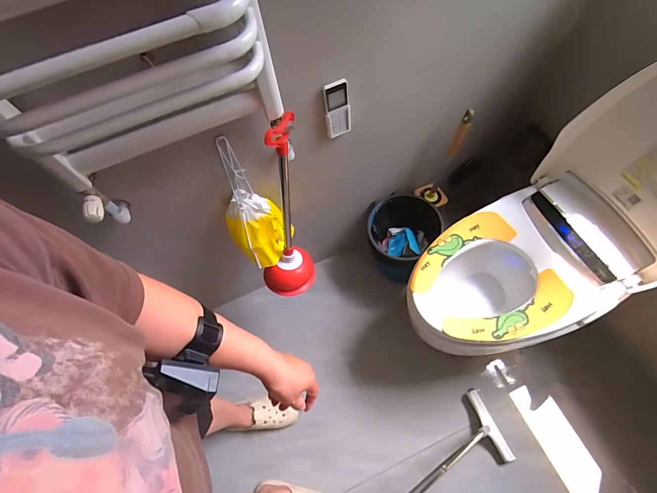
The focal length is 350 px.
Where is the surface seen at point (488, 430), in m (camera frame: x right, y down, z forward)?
(0.500, 0.574, 1.082)

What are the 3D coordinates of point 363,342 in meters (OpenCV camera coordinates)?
(0.132, 0.363, 1.311)

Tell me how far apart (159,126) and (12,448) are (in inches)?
22.46

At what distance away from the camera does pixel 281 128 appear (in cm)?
67.5

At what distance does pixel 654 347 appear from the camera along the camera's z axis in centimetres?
107.5

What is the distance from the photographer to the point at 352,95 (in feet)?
2.776

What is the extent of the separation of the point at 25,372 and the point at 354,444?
3.955ft

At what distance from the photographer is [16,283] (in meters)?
0.198

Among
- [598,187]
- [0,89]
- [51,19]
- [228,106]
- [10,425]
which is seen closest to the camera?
[10,425]

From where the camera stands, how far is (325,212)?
122.9cm

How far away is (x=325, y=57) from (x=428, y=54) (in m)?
0.267

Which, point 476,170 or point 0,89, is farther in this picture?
point 476,170

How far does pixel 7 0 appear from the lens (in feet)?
1.344

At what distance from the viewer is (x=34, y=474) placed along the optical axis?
15.8 cm

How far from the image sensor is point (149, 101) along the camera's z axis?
0.507 m

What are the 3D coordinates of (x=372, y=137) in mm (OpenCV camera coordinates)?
(128, -315, 999)

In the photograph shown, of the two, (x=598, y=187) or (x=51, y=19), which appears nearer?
(x=51, y=19)

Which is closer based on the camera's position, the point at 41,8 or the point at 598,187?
the point at 41,8

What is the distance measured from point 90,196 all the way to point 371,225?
2.731 ft

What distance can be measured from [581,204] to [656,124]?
0.228m

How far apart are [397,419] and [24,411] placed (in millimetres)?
1225

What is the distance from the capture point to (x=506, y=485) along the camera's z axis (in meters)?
1.072

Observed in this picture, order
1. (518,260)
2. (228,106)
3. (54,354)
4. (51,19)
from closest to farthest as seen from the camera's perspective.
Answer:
(54,354) < (51,19) < (228,106) < (518,260)
